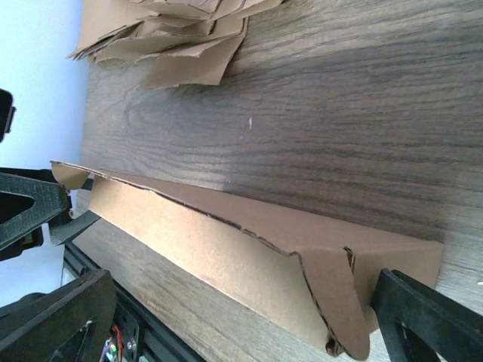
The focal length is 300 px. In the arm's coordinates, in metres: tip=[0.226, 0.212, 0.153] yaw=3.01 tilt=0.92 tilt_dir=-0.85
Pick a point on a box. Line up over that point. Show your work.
Box: at (303, 268)
Where the gripper would land: (259, 283)
Offset right in the image ≈ 0.018 m
Offset up in the image ≈ 0.008 m
Image right, in the arm's axes = (cos(yaw), sin(yaw)) = (cos(3.01), sin(3.01)) = (-0.991, 0.131)
Image up, in the arm's axes = (-sin(yaw), cos(yaw)) = (-0.131, -0.991)
Move = offset right · image right + offset up · image up = 0.018 · (-0.991, 0.131) + 0.008 · (-0.131, -0.991) = (-0.019, -0.006) m
New position = tip + move = (0.226, 0.212) + (-0.019, -0.006) = (0.207, 0.206) m
Length of the move = √((-0.019)² + (-0.006)²) = 0.01992 m
Already lined up (within 0.02 m)? 0.01992 < 0.02, so yes
